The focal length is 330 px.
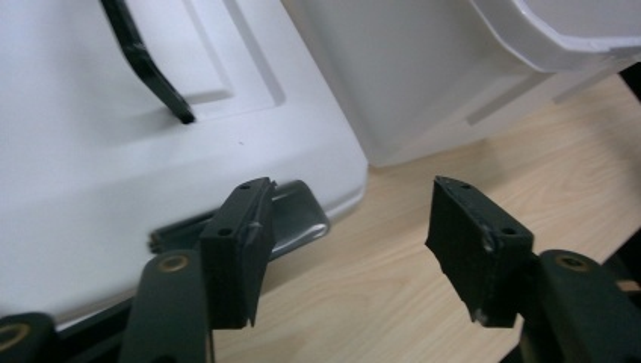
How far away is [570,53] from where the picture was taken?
115 mm

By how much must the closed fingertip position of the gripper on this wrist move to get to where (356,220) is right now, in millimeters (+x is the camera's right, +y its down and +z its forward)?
(12, 16, 92)

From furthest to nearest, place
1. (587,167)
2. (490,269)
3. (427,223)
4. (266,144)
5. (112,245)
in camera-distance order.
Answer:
(587,167)
(427,223)
(266,144)
(112,245)
(490,269)

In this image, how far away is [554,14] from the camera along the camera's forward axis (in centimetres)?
23.9

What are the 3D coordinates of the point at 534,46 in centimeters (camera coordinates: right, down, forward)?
(7.5, -4.7, 11.4)

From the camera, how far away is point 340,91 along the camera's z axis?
0.221 metres

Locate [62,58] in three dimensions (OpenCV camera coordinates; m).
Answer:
(-0.135, -0.065, 0.171)

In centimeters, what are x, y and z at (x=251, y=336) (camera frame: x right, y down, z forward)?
(-3.3, 7.4, 15.7)

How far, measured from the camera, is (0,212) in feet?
0.451

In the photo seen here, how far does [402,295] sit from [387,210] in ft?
0.176

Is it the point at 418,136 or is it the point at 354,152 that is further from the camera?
the point at 354,152

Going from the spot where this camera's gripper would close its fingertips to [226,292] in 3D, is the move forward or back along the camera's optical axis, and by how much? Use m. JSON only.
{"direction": "back", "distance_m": 0.041}

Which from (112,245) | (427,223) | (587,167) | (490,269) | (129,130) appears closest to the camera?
(490,269)

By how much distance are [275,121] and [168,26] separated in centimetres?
8.9

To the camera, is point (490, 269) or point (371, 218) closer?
point (490, 269)

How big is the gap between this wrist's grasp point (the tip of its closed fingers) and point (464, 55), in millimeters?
84

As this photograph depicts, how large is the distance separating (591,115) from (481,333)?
34.4cm

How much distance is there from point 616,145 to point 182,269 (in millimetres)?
506

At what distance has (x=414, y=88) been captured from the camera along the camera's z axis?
16.7cm

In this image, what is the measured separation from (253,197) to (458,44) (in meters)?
0.112

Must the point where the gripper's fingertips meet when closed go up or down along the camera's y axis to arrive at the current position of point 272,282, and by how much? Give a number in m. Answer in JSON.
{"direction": "down", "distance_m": 0.045}

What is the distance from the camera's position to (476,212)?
8.0 cm

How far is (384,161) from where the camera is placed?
0.212 meters

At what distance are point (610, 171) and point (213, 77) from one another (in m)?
0.422

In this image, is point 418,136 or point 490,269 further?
point 418,136

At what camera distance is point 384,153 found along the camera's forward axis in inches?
8.11

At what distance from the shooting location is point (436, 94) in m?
0.158
